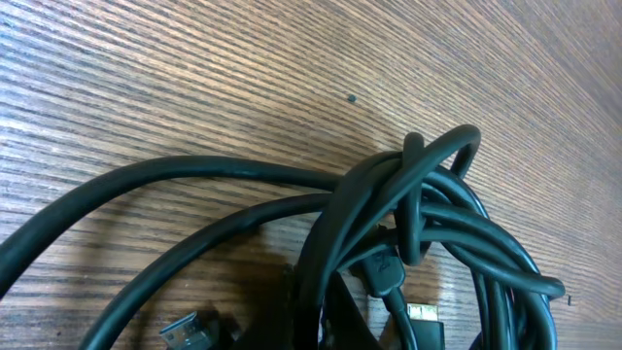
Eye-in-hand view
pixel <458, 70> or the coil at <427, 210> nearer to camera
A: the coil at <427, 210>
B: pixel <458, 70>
A
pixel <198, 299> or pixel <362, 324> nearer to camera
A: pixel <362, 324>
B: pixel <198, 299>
A
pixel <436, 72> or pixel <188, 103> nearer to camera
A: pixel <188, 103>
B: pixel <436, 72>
A
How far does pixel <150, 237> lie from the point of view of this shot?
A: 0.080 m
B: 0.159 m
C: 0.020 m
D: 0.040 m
A
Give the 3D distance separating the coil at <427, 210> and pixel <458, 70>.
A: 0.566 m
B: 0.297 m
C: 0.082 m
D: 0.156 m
C
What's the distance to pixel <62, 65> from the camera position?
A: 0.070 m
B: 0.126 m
A
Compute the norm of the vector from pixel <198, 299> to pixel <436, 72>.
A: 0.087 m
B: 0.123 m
B
